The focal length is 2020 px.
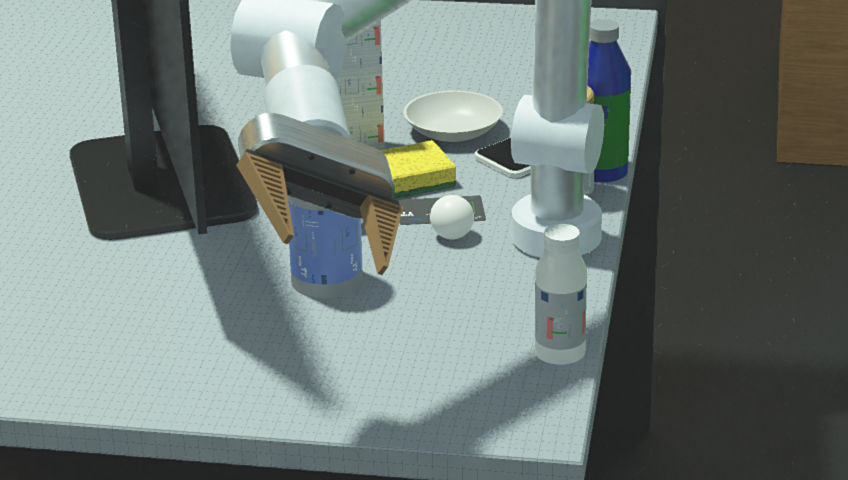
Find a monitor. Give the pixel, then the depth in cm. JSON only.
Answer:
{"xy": [131, 165], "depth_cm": 205.6}

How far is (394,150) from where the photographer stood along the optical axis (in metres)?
2.093

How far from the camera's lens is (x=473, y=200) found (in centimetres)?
204.4

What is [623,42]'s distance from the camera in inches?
94.33

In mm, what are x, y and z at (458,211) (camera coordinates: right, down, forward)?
(33, -27, 1949)

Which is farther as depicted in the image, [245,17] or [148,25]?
[148,25]

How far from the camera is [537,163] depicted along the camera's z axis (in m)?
1.907

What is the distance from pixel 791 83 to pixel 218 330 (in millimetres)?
1817

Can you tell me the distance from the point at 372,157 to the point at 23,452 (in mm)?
1416

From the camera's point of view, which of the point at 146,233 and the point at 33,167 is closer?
the point at 146,233

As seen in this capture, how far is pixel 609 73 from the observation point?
202.1cm

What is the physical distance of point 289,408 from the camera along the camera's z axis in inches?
67.52

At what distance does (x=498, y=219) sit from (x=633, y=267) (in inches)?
26.84

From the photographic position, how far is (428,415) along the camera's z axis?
170.1 cm

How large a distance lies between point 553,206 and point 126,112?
17.47 inches

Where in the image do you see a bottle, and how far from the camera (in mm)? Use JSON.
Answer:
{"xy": [560, 297], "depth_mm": 1736}

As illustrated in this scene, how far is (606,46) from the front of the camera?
2.019 m

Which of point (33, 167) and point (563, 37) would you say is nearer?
point (563, 37)

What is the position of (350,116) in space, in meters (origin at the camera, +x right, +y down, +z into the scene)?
(-0.076, -0.127, 2.087)
